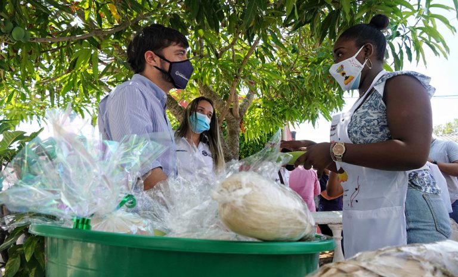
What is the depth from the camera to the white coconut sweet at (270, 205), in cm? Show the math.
Opposite edges: (215, 189), (314, 233)
Physical size parallel to the image plane ≈ 18.6 cm
Size in the image = √((314 - 215)² + (233 - 189)²) = 108 px
Focal length ≈ 400 px
Distance from the camera = focal length × physical size / size in the image = 400 × 18.6 / 108 = 68.9 cm
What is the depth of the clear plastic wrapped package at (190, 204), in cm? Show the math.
Opposite edges: (138, 197), (256, 240)
Physical size parallel to the image plane ≈ 28.6 cm
Size in the image = √((256 - 138)² + (240 - 197)²) = 126 px
Distance from the camera = focal length × physical size / size in the image = 400 × 28.6 / 126 = 90.8 cm
